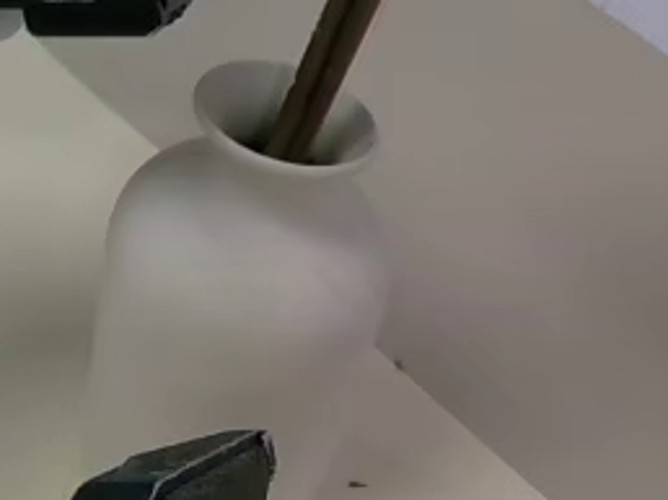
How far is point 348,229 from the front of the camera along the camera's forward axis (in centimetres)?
27.1

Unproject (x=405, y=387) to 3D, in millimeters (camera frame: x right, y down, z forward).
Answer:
(30, 56, 419)

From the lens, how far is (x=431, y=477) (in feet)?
1.263

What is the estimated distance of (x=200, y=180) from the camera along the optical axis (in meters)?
0.269

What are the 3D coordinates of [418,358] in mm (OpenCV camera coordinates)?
(36, 46, 432)

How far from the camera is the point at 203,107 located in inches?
10.32

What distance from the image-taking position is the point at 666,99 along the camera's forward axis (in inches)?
26.50

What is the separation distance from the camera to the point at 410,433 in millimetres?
400

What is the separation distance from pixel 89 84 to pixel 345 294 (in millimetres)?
276

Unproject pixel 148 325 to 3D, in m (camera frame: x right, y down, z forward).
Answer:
(-0.048, 0.020, 0.281)

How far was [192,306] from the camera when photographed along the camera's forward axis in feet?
0.888

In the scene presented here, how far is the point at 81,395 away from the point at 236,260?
0.130m

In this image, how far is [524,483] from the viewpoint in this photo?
394 mm

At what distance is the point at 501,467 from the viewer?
397 millimetres

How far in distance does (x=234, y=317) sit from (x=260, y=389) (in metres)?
0.025
